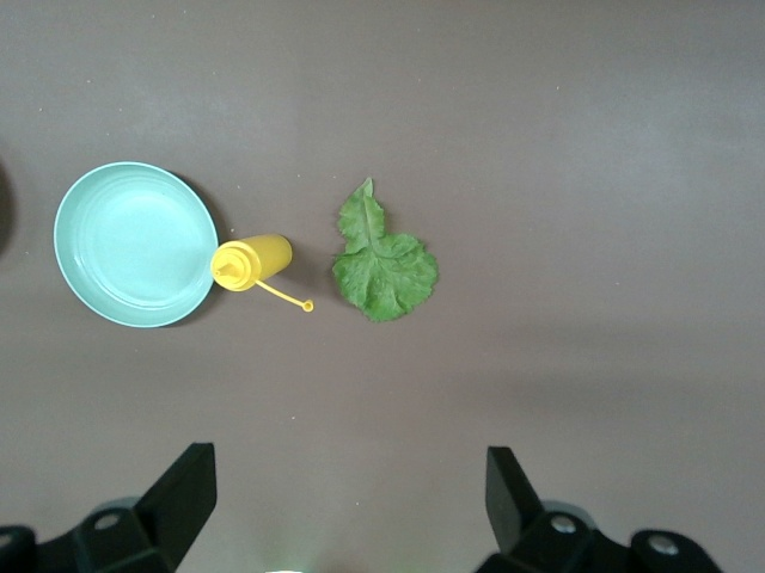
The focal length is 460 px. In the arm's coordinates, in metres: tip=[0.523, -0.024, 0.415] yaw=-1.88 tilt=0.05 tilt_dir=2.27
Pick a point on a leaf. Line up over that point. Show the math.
Leaf: at (386, 273)
Where the gripper would land: (382, 283)
Error right in the picture ≈ 0.005 m
Error up in the picture ≈ 0.012 m
Picture right, in the arm's axes = (cos(yaw), sin(yaw)) = (cos(-1.88), sin(-1.88)) = (-0.304, -0.953)
Picture up, in the arm's axes = (-sin(yaw), cos(yaw)) = (0.953, -0.304)
Move = error right × picture right + error up × picture up = 0.005 × (-0.304, -0.953) + 0.012 × (0.953, -0.304) = (0.010, -0.008) m
New position = tip + move = (0.523, -0.024) + (0.010, -0.008) = (0.533, -0.032) m
Distance to move = √(0.010² + (-0.008)²) = 0.013 m
Lined up to begin with (within 0.02 m)? 0.013 < 0.02, so yes
